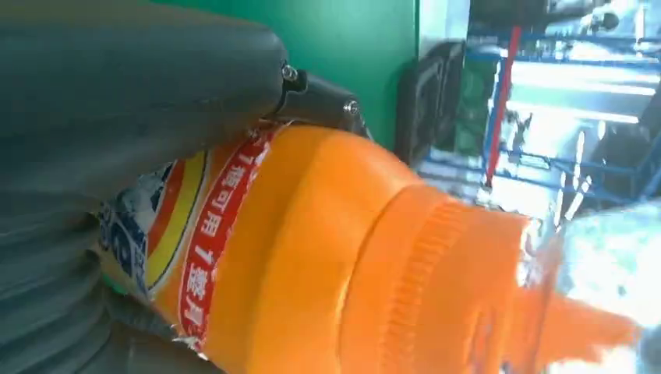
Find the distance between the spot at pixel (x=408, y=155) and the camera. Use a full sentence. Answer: From the viewpoint of this photo, the spot at pixel (x=408, y=155) is 73.3 cm away.
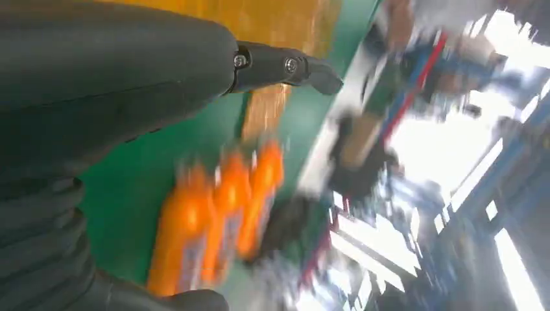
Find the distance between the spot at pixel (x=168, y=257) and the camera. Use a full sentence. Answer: From the viewpoint of this photo, the spot at pixel (x=168, y=257) is 39.0 cm away.
